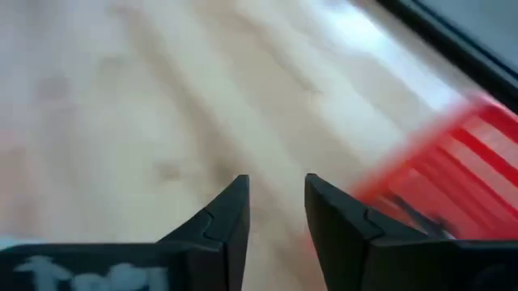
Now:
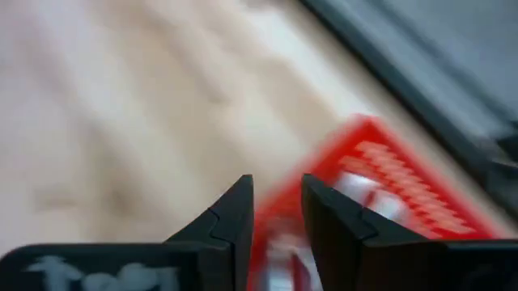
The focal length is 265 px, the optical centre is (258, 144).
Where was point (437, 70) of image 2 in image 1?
out of view
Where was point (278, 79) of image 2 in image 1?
[365, 71]
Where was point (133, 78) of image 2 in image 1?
[231, 69]
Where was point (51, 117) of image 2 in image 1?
[163, 101]
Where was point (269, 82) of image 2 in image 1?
[357, 74]
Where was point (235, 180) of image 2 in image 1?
[329, 162]
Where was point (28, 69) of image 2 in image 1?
[145, 62]
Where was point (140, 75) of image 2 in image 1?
[237, 67]
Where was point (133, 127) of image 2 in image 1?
[233, 111]
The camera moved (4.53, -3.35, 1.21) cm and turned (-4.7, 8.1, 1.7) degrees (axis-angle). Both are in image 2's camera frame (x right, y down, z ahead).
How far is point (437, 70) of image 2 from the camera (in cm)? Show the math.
Same point in image 1: out of view, so can't triangulate
Depth ~ 27.1 cm
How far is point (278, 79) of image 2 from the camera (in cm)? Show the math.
Same point in image 1: (365, 71)
Lens distortion: small
Corrected for the turn = (365, 71) rotated by (4.7, -8.1, -1.7) degrees = (323, 48)
Shift in x = 323 - 278 = 45 px
Pixels from centre = 323 - 258 = 65 px
Depth = (focal length * move right - pixels from centre * move ahead) / shift = (265 * 4.53 - 65 * 1.21) / 45 = (1200.45 - 78.65) / 45 = 1121.8 / 45 = 24.9 cm
